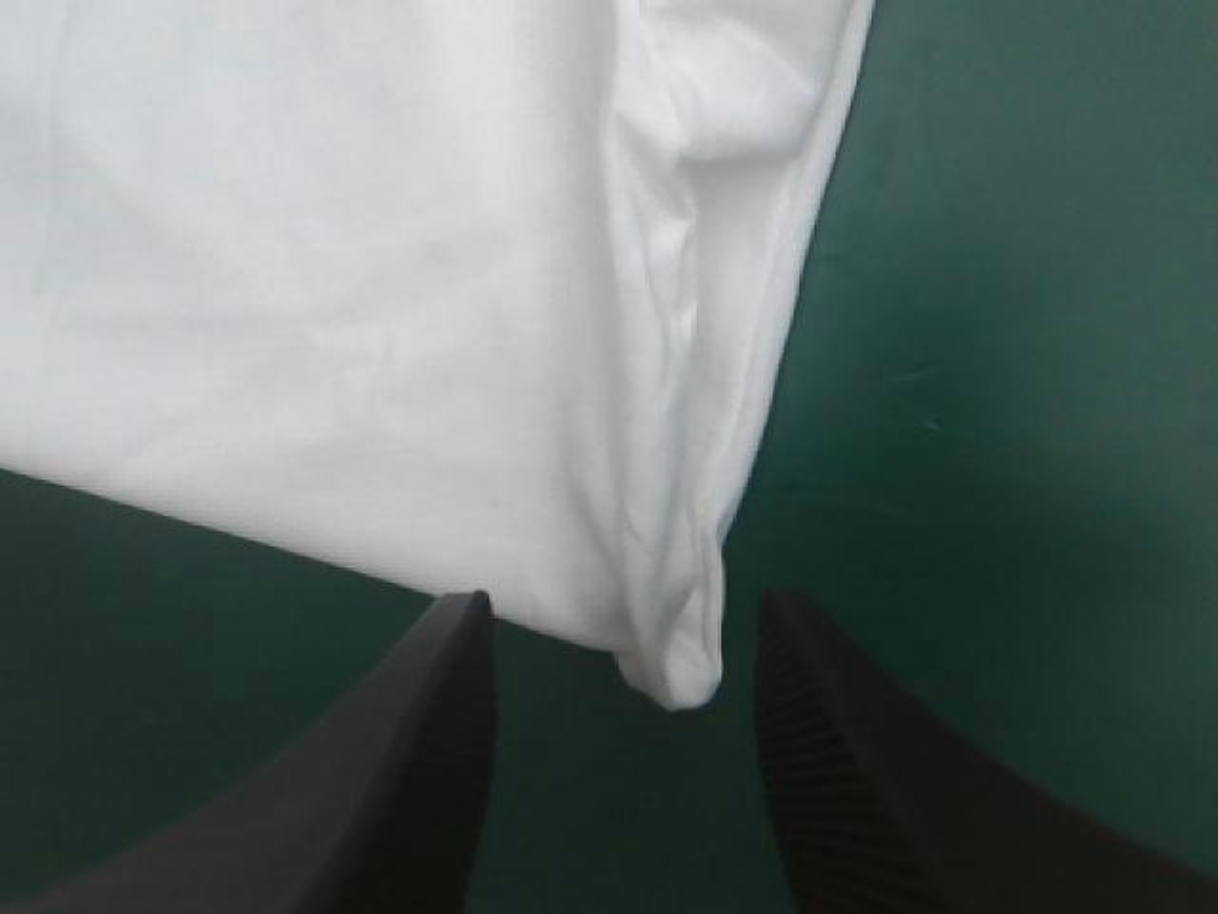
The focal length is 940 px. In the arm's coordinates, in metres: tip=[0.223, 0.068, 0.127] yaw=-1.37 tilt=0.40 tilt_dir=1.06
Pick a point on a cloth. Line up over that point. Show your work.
Cloth: at (400, 290)
Going straight down, the gripper lands at: (691, 572)
Error right in the image ≈ -0.058 m
Error up in the image ≈ 0.049 m
Image right, in the arm's axes = (cos(yaw), sin(yaw)) = (cos(-1.37), sin(-1.37)) = (0.199, -0.980)
Image up, in the arm's axes = (-sin(yaw), cos(yaw)) = (0.980, 0.199)
Move = error right × image right + error up × image up = -0.058 × (0.199, -0.980) + 0.049 × (0.980, 0.199) = (0.036, 0.067) m
Goal = tip + move = (0.223, 0.068) + (0.036, 0.067) = (0.259, 0.135) m
Distance to move = √(0.036² + 0.067²) = 0.076 m
Lined up already (within 0.02 m)? 0.076 ≥ 0.02, so no
